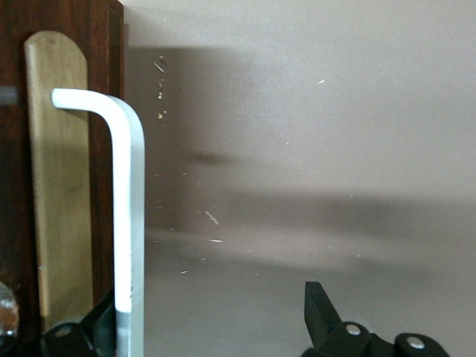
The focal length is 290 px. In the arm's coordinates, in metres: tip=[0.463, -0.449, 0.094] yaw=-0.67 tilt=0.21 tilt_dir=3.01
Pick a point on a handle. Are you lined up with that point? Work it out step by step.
Handle: pixel (121, 118)
Going straight down, the gripper lands at: (249, 227)
Offset right in the image ≈ -0.027 m
Offset up in the image ≈ 0.096 m
Image right, in the arm's axes = (cos(yaw), sin(yaw)) = (cos(-0.67), sin(-0.67)) = (0.784, -0.621)
Image up, in the arm's axes = (-sin(yaw), cos(yaw)) = (0.621, 0.784)
Move = offset right * image right + offset up * image up = -0.027 * (0.784, -0.621) + 0.096 * (0.621, 0.784) = (0.038, 0.092) m
Goal = tip + move = (0.463, -0.449) + (0.038, 0.092) = (0.501, -0.357) m
Distance to move = sqrt(0.038^2 + 0.092^2) = 0.100 m
Lined up (within 0.02 m)? 0.100 >= 0.02, so no
